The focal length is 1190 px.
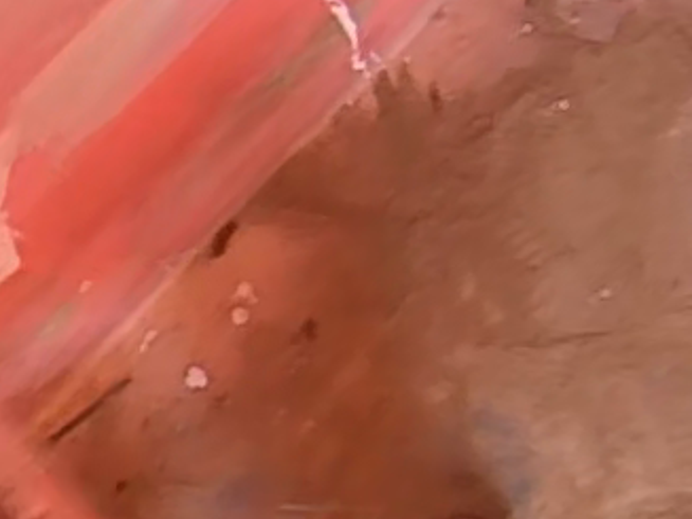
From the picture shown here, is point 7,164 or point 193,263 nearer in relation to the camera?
point 7,164

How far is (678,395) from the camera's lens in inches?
47.29

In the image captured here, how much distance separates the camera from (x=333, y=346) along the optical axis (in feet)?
3.98

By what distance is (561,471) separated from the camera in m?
1.21

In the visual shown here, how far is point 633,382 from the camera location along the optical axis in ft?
3.95

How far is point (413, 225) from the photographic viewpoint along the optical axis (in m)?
1.21

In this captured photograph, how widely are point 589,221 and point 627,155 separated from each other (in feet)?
0.26

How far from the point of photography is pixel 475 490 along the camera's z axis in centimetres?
120.4

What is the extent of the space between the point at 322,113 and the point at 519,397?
351 mm

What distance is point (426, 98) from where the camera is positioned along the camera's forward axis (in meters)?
1.22

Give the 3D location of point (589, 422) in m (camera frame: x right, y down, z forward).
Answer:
(0.246, 0.165, 1.209)

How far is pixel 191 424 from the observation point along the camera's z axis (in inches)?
47.09

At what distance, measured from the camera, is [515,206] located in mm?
1225

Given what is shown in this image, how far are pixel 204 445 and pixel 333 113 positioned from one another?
0.36m

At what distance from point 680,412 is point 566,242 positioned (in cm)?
20.4

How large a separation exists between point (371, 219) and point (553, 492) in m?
0.33

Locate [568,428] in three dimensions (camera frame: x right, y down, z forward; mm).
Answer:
(225, 171, 1210)

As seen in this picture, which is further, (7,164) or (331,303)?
(331,303)

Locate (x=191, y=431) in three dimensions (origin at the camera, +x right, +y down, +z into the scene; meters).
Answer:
(-0.154, 0.171, 1.195)

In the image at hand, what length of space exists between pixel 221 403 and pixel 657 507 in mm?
452

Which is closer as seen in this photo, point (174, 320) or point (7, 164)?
point (7, 164)
